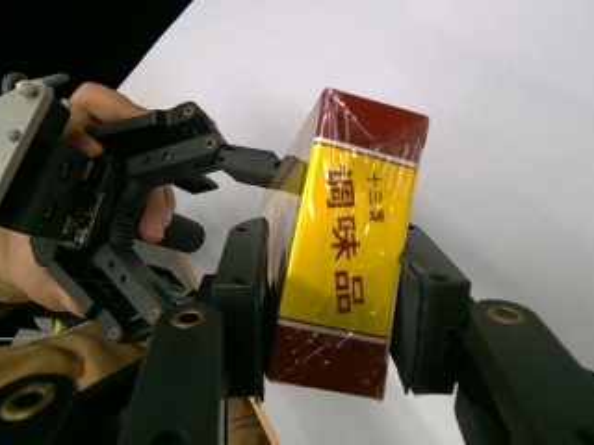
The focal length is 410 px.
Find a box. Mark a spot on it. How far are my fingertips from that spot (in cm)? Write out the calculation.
Where the fingertips would meet: pixel (318, 246), depth ≈ 11.2 cm
Box: pixel (338, 199), depth ≈ 8.0 cm
Forward = object depth - fingertip depth = 8.0 - 11.2 = -3.2 cm
Right of the fingertips ≈ 0.1 cm
Down from the fingertips ≈ -1.1 cm
Distance = √(forward² + right² + down²) = √((-3.2)² + 0.1² + (-1.1)²) = 3.4 cm
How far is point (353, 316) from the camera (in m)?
0.080
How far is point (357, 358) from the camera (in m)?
0.080
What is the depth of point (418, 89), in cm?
27.5
